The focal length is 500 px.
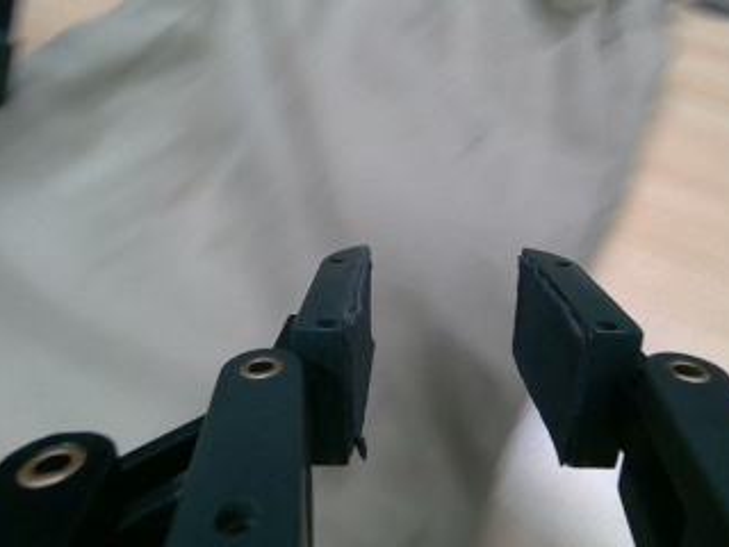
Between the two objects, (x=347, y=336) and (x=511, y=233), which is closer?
(x=347, y=336)

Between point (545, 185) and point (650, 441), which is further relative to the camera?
point (545, 185)

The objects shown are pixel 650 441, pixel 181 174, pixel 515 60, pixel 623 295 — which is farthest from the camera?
pixel 515 60

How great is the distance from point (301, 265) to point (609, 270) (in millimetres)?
104

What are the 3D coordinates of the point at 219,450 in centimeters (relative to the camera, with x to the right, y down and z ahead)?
(-1.6, 2.0, 5.8)

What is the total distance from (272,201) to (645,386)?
149 mm

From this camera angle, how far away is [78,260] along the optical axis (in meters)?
0.182

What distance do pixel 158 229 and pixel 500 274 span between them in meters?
0.124

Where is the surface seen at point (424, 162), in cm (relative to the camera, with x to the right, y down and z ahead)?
(2.4, -4.3, 19.1)

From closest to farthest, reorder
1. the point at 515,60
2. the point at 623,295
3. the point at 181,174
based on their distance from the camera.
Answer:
the point at 623,295, the point at 181,174, the point at 515,60

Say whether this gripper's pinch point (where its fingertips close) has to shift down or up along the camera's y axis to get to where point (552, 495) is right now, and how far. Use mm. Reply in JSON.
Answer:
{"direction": "down", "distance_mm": 51}

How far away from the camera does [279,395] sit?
0.220 ft

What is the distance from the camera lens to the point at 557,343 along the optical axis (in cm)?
8.1

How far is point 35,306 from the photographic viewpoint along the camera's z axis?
17.4 cm

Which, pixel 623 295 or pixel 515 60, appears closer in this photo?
pixel 623 295

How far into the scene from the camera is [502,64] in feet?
0.729

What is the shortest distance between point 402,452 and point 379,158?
115 mm

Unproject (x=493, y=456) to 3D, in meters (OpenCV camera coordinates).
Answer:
(0.032, 0.046, 0.121)

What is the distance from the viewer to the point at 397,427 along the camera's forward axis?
127 mm

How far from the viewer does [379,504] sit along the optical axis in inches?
5.02

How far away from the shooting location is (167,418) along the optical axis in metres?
0.141

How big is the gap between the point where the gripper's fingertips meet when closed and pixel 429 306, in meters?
0.046

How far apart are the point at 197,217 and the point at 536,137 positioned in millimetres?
136

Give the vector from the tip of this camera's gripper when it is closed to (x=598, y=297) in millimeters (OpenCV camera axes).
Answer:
(21, -2, -32)

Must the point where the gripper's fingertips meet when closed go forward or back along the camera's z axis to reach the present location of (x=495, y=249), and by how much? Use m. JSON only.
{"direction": "forward", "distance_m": 0.055}

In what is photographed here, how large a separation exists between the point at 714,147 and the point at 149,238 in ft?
0.721

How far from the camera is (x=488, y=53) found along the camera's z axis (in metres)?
0.228
